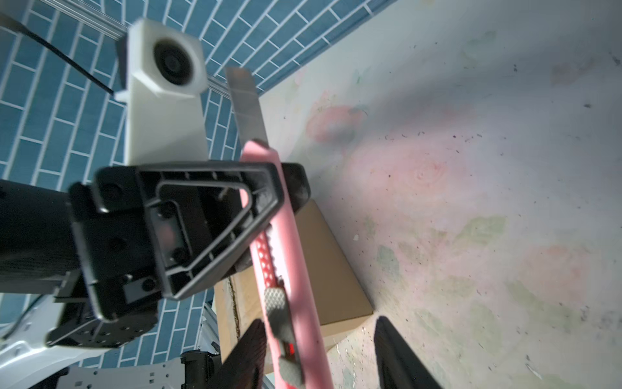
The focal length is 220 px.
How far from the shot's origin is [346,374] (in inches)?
13.02

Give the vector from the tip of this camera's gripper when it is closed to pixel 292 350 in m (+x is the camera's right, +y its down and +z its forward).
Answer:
(-0.009, 0.005, -0.005)

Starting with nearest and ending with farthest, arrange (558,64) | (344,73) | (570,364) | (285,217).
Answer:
(285,217), (570,364), (558,64), (344,73)

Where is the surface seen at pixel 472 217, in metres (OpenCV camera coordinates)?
(0.180, 0.014, 0.253)

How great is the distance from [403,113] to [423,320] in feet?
0.909

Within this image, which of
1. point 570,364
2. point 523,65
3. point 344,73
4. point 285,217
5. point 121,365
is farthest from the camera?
point 121,365

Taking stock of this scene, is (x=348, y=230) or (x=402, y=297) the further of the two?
(x=348, y=230)

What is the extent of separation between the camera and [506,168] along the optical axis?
0.239m

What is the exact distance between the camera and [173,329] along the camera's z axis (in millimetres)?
732

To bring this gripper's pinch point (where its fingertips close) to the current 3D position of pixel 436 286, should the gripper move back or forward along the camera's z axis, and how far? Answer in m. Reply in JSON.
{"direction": "forward", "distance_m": 0.172}

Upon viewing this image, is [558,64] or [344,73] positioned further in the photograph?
[344,73]

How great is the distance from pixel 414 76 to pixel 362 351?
399 mm

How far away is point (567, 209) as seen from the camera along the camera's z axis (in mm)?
201

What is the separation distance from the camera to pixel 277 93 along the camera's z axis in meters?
0.679

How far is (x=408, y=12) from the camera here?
37.5cm

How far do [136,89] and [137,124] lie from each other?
0.053 feet

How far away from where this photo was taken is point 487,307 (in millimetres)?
229

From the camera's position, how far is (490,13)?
0.917 feet

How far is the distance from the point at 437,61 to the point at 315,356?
38.7 cm

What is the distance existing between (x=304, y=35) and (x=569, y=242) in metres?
0.615

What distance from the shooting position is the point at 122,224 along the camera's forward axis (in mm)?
99

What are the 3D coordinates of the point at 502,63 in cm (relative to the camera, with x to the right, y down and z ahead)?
(22.1, -15.7, 26.0)

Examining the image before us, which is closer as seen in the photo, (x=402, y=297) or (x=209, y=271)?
(x=209, y=271)

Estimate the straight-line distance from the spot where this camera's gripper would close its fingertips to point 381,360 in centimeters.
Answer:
2.9

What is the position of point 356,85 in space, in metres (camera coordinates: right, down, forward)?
(0.080, -0.219, 0.432)

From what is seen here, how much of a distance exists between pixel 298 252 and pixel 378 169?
299 millimetres

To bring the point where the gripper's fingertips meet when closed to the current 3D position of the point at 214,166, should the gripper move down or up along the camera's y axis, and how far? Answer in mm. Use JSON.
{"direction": "up", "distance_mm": 66}
